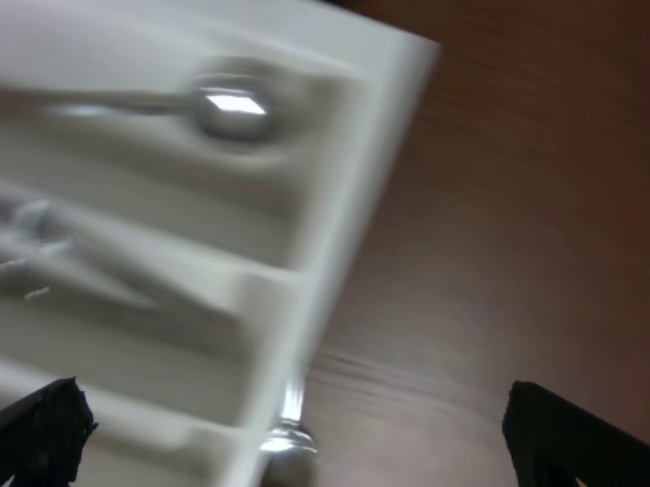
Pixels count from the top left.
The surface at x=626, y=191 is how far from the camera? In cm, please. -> approx. 25.3 cm
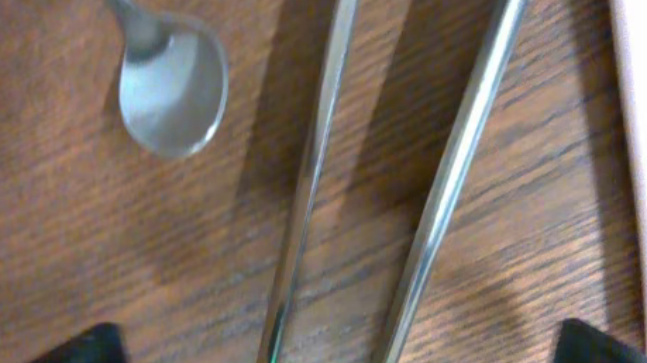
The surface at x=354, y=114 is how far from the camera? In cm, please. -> approx. 10.6 cm
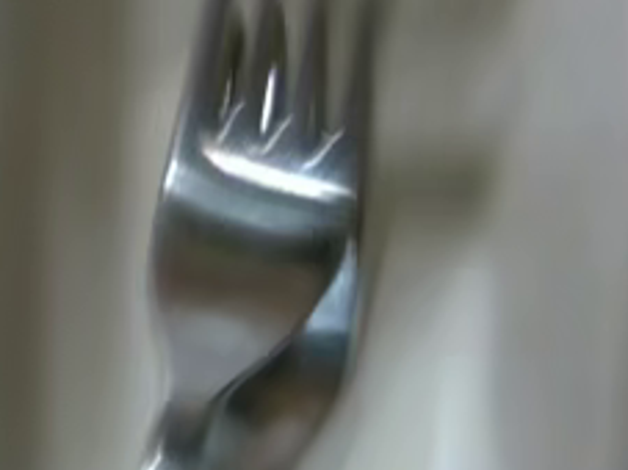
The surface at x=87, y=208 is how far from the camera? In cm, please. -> approx. 14.0 cm
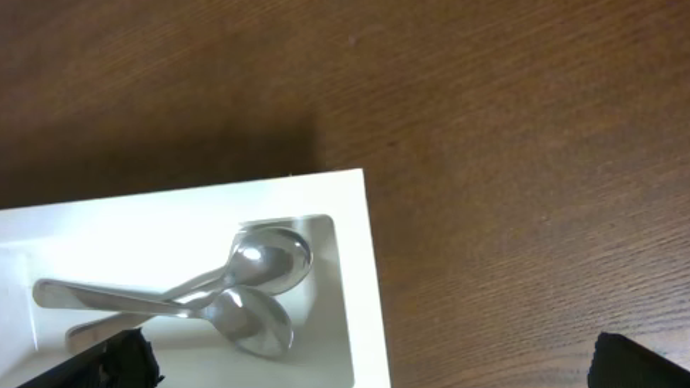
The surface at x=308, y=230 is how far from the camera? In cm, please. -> approx. 28.5 cm
